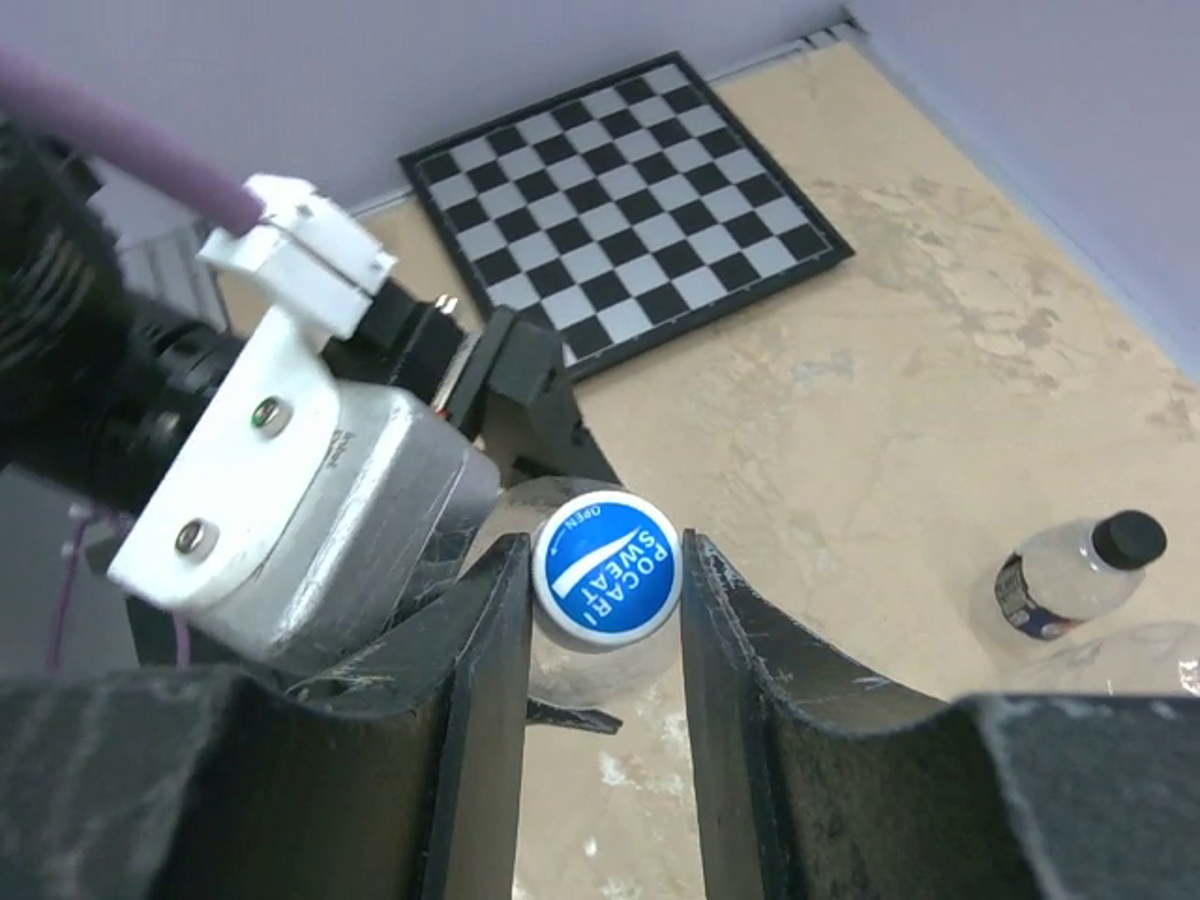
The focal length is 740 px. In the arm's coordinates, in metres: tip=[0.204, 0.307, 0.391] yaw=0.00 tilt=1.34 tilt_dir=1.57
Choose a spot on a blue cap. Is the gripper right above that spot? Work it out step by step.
Blue cap: at (606, 552)
Spot straight below the gripper: (607, 549)
Offset right in the image ≈ 0.000 m
Offset up in the image ≈ -0.007 m
Image right, in the arm's axes = (cos(yaw), sin(yaw)) = (cos(0.00), sin(0.00)) = (1.000, 0.000)
Image up, in the arm's axes = (-sin(yaw), cos(yaw)) = (0.000, 1.000)
Move = offset right × image right + offset up × image up = 0.000 × (1.000, 0.000) + (-0.007) × (0.000, 1.000) = (0.000, -0.007) m
New position = tip + move = (0.204, 0.307) + (0.000, -0.007) = (0.204, 0.300) m
Distance to move = √(0.000² + (-0.007)²) = 0.007 m
Lined up (within 0.02 m)? 0.007 < 0.02, so yes
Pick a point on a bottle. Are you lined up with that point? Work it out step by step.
Bottle: at (1077, 570)
Spot straight below the gripper: (607, 549)
Offset right in the image ≈ 0.257 m
Offset up in the image ≈ 0.078 m (measured in the arm's xy plane; from this camera angle, the point appears below the landing spot)
Image right, in the arm's axes = (cos(yaw), sin(yaw)) = (cos(0.00), sin(0.00)) = (1.000, 0.000)
Image up, in the arm's axes = (-sin(yaw), cos(yaw)) = (0.000, 1.000)
Move = offset right × image right + offset up × image up = 0.257 × (1.000, 0.000) + 0.078 × (0.000, 1.000) = (0.257, 0.078) m
New position = tip + move = (0.204, 0.307) + (0.257, 0.078) = (0.461, 0.385) m
Distance to move = √(0.257² + 0.078²) = 0.269 m
Lined up (within 0.02 m)? 0.269 ≥ 0.02, so no
